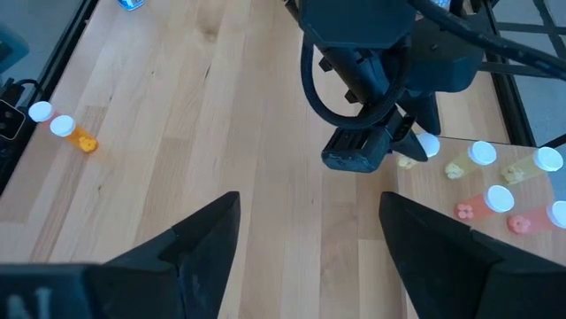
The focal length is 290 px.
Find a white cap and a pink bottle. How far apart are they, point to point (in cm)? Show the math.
White cap: at (498, 196), depth ≈ 28.7 cm
Pink bottle: at (545, 218), depth ≈ 29.5 cm
Difference across the image ≈ 6.0 cm
Depth difference = 29.5 − 28.7 = 0.8 cm
Straight-line distance = √(difference across the image² + depth difference²) = √(6.0² + 0.8²) = 6.1 cm
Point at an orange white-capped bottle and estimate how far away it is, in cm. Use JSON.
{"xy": [64, 127], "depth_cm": 35.1}
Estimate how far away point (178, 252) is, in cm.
6.3
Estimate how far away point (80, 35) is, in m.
0.496
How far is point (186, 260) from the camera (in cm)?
6.3
